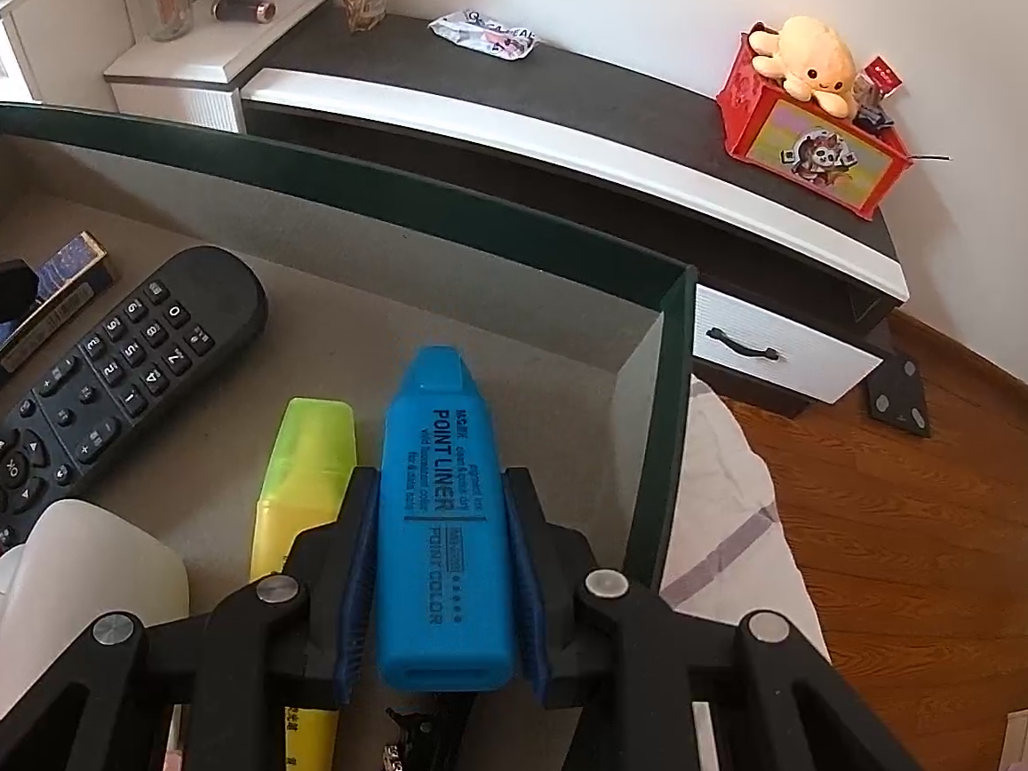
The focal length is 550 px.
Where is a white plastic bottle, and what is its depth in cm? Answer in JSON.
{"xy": [83, 603], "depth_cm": 8.5}
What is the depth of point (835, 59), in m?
0.584
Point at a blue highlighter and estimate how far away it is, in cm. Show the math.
Position in the image: (443, 523)
Edges: (378, 521), (505, 518)
Size in pixels = √((505 − 378)² + (521 − 518)²) = 127 px
True size ≈ 2.3 cm
Depth = focal length × true size ÷ size in pixels = 550 × 2.3 ÷ 127 = 10.0 cm
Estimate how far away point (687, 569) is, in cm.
14.2
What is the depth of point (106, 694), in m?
0.049
